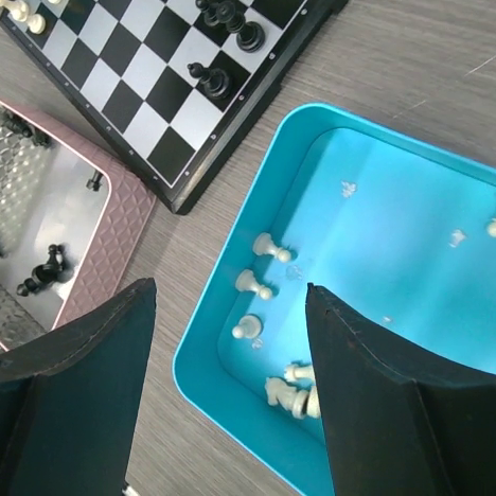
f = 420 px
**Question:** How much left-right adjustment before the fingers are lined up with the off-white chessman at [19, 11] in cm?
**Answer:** Roughly 18.2cm left for the off-white chessman at [19, 11].

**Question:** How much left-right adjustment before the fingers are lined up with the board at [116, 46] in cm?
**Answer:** Roughly 9.3cm left for the board at [116, 46].

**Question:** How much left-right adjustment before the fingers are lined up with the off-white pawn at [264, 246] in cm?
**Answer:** Roughly 2.0cm right for the off-white pawn at [264, 246].

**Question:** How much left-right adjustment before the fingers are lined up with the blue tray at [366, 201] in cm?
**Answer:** Roughly 8.1cm right for the blue tray at [366, 201].

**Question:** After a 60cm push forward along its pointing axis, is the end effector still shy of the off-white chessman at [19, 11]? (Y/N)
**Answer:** N

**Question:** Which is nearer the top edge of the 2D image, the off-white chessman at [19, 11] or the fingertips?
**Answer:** The off-white chessman at [19, 11] is nearer the top of the 2D image than the fingertips.

